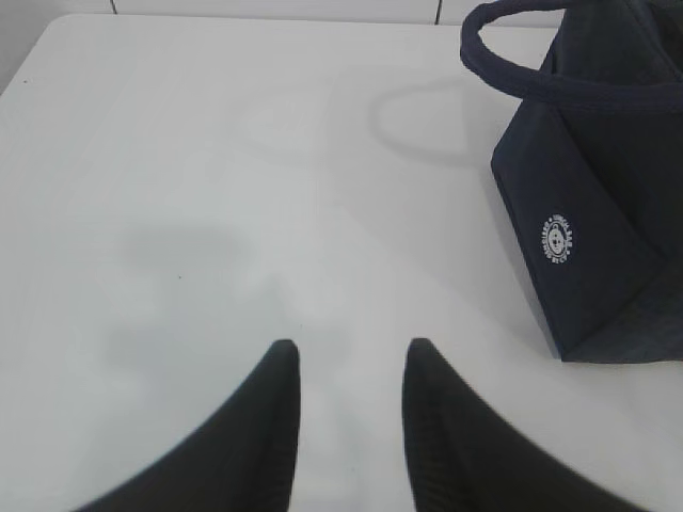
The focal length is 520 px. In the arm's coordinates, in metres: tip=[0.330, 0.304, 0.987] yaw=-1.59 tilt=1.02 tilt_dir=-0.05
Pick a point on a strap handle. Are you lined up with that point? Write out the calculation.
Strap handle: at (523, 82)
Going straight down, the gripper lands at: (324, 510)
Gap right in the picture ≈ 0.076 m
Gap up in the picture ≈ 0.144 m
Picture right, in the arm's axes = (cos(yaw), sin(yaw)) = (cos(-1.59), sin(-1.59)) = (-0.019, -1.000)
Picture up, in the arm's axes = (-sin(yaw), cos(yaw)) = (1.000, -0.019)
Move = gap right × picture right + gap up × picture up = 0.076 × (-0.019, -1.000) + 0.144 × (1.000, -0.019) = (0.143, -0.079) m
Target = tip + move = (0.330, 0.304) + (0.143, -0.079) = (0.473, 0.225) m
Length of the move = √(0.143² + (-0.079)²) = 0.163 m
Lined up (within 0.02 m)? 0.163 ≥ 0.02, so no
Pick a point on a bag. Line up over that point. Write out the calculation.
Bag: at (587, 164)
Going straight down, the gripper lands at: (324, 510)
Gap right in the picture ≈ 0.116 m
Gap up in the picture ≈ 0.133 m
Picture right, in the arm's axes = (cos(yaw), sin(yaw)) = (cos(-1.59), sin(-1.59)) = (-0.019, -1.000)
Picture up, in the arm's axes = (-sin(yaw), cos(yaw)) = (1.000, -0.019)
Move = gap right × picture right + gap up × picture up = 0.116 × (-0.019, -1.000) + 0.133 × (1.000, -0.019) = (0.131, -0.119) m
Target = tip + move = (0.330, 0.304) + (0.131, -0.119) = (0.461, 0.185) m
Length of the move = √(0.131² + (-0.119)²) = 0.177 m
Lined up already (within 0.02 m)? 0.177 ≥ 0.02, so no
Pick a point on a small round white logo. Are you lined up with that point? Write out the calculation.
Small round white logo: at (556, 239)
Going straight down, the gripper lands at: (324, 510)
Gap right in the picture ≈ 0.117 m
Gap up in the picture ≈ 0.122 m
Picture right, in the arm's axes = (cos(yaw), sin(yaw)) = (cos(-1.59), sin(-1.59)) = (-0.019, -1.000)
Picture up, in the arm's axes = (-sin(yaw), cos(yaw)) = (1.000, -0.019)
Move = gap right × picture right + gap up × picture up = 0.117 × (-0.019, -1.000) + 0.122 × (1.000, -0.019) = (0.120, -0.119) m
Target = tip + move = (0.330, 0.304) + (0.120, -0.119) = (0.450, 0.185) m
Length of the move = √(0.120² + (-0.119)²) = 0.169 m
Lined up (within 0.02 m)? 0.169 ≥ 0.02, so no
